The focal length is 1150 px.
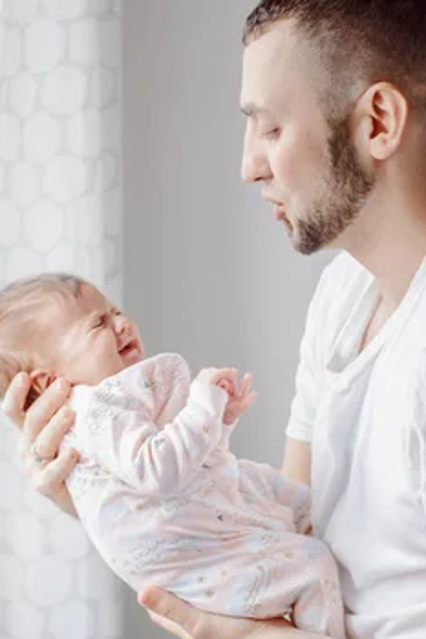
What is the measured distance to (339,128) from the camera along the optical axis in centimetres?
122

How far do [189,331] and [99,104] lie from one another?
500mm

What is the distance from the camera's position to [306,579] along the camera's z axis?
50.5 inches

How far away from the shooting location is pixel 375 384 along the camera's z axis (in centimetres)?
123

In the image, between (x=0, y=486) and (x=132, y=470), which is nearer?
(x=132, y=470)

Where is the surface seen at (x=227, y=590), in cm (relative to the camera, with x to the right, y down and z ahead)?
(2, 31, 131)

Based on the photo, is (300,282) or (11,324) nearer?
(11,324)

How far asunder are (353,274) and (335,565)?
369 mm

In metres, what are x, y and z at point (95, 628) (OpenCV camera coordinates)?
(-0.20, 0.53, 1.94)

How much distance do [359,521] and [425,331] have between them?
0.25 metres

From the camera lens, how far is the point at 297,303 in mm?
2193

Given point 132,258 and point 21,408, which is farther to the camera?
point 132,258

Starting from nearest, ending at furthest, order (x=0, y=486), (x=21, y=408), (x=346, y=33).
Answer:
(x=346, y=33)
(x=21, y=408)
(x=0, y=486)

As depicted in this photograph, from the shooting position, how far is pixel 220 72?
7.16 ft

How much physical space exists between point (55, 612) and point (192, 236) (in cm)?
75

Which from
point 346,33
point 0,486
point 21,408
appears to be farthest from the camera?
point 0,486

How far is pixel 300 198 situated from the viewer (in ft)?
4.14

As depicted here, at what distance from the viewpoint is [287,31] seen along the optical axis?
4.06ft

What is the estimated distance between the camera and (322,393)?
4.90ft

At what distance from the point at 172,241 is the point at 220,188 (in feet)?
0.45

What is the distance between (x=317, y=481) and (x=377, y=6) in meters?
0.54

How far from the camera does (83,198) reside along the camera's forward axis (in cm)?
193

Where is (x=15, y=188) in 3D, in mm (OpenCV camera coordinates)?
(-324, -214, 1905)
